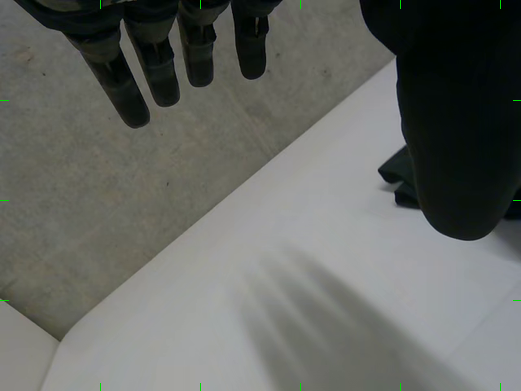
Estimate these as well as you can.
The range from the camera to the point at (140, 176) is 62.3cm.
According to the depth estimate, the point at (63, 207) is 58.8cm from the camera.
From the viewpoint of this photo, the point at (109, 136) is 59.0cm away.
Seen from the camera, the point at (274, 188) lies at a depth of 60.2cm.
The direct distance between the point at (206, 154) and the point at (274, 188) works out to 16.5cm.
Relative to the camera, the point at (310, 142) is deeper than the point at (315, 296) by 28.7cm.
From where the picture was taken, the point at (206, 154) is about 65.8cm away.
